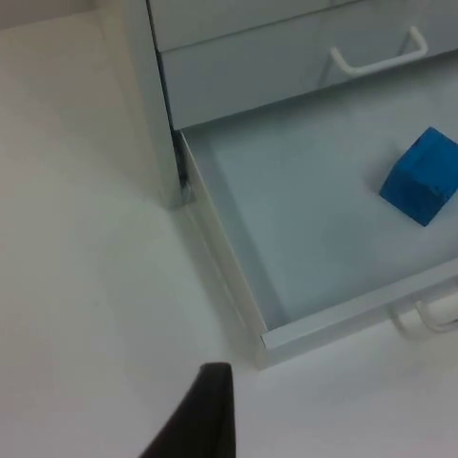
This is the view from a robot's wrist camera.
**Please provide the camera-relative position of the handle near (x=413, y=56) as an (x, y, z) triple in mm, using the convention x right, y down, z forward.**
(120, -132, 426)

